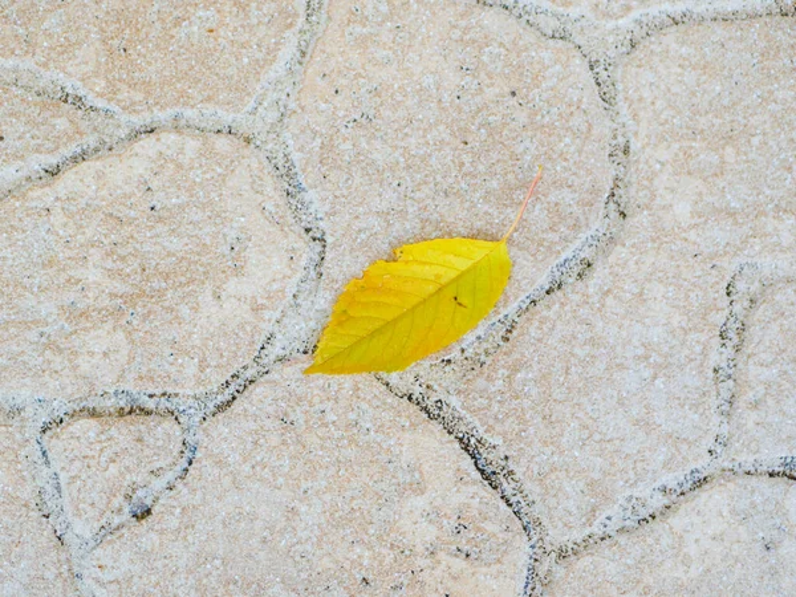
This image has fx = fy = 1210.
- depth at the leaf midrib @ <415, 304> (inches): 17.4
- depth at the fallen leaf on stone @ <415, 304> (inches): 17.4
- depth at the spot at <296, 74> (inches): 18.2
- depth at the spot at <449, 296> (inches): 17.5
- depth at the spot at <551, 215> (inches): 18.3
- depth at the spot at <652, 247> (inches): 18.4
